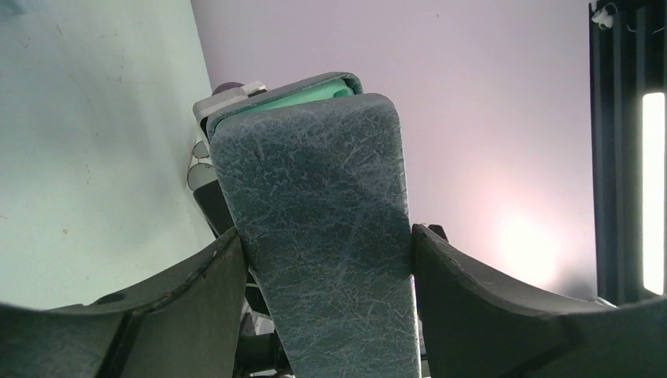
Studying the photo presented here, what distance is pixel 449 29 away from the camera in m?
0.809

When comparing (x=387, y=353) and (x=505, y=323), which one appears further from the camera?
(x=387, y=353)

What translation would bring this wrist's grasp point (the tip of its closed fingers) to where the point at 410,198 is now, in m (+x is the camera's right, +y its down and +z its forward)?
(0.199, 0.003, 0.740)

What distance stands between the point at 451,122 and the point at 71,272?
807mm

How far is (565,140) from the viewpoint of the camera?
34.38 inches

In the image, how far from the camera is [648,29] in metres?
1.748

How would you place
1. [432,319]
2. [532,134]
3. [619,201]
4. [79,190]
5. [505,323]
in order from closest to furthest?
[505,323], [432,319], [79,190], [532,134], [619,201]

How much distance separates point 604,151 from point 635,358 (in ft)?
8.789

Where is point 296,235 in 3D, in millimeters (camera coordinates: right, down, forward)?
(-15, 17, 131)

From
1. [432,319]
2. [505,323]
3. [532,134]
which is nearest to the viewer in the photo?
[505,323]

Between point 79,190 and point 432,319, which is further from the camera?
point 79,190

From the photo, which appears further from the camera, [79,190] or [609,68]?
[609,68]

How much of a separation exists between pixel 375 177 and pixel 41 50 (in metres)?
0.346

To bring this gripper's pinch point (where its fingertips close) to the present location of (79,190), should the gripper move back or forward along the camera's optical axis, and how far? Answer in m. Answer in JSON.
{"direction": "forward", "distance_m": 0.162}

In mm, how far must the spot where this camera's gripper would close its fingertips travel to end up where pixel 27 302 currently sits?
248

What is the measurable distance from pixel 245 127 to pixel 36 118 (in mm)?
274

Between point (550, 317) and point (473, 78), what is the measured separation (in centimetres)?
89.5

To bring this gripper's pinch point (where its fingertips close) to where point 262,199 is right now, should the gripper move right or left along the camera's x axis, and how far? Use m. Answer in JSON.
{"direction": "left", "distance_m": 0.025}

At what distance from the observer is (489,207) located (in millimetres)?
902

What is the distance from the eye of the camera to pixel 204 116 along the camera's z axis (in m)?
0.237

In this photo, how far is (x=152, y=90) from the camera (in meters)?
0.488

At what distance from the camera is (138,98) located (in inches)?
17.42

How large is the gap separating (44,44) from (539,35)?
955 millimetres

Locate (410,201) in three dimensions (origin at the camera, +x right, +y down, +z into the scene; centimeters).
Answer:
(19.7, 2.9, 89.2)

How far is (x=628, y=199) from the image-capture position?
2.138 metres

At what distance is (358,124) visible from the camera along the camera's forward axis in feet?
0.387

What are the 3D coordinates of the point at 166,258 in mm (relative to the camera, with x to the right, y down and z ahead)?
(-222, 90, 443)
